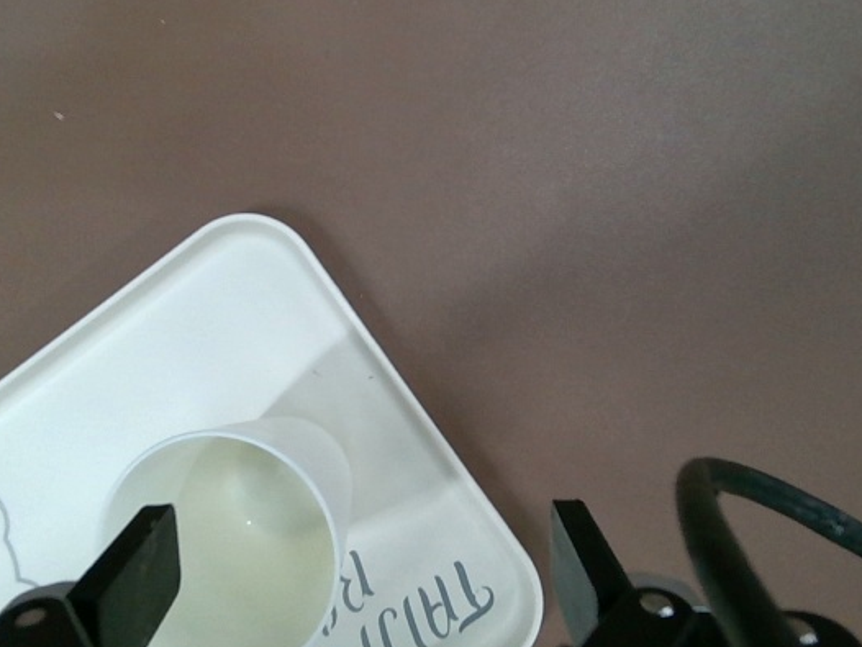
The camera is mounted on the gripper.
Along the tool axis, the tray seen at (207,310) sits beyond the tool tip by 12 cm.
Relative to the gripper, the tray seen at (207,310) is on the left.
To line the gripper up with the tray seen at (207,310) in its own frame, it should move 7 cm to the left and 3 cm up.
